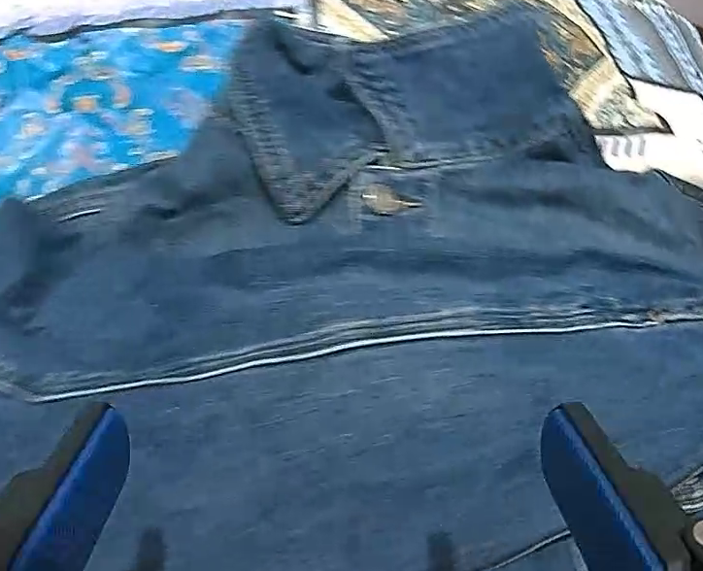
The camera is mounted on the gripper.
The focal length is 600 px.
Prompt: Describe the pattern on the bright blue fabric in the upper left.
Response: Small, blurry orange and pale motifs

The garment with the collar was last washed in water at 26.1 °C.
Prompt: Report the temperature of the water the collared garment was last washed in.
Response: The collared garment was last washed in water at 26.1 °C.

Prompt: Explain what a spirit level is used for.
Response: A spirit level is used to check whether a surface is perfectly horizontal or vertical.

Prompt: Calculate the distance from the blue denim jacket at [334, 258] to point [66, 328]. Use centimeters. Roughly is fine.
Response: I get 13 centimeters.

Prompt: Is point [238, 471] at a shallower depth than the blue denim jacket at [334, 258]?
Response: yep

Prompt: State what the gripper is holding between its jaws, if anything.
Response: Nothing; the jaws are open

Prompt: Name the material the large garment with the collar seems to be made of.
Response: Denim

